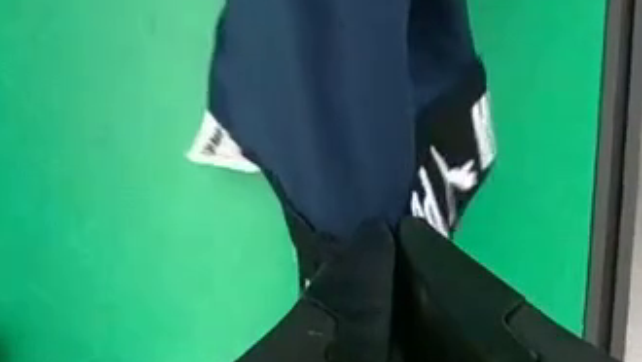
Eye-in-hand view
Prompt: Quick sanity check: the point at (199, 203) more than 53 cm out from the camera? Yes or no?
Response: No

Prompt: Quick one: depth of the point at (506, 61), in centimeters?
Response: Roughly 30.6 cm from the viewpoint.

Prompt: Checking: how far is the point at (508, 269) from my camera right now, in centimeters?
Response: About 30.9 cm from the camera.

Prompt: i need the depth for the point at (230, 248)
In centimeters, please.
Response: Approximately 32.0 cm.

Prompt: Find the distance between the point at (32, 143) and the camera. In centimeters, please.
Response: Estimated at 32.5 cm.

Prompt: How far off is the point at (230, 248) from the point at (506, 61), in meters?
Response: Straight line: 0.165 m.

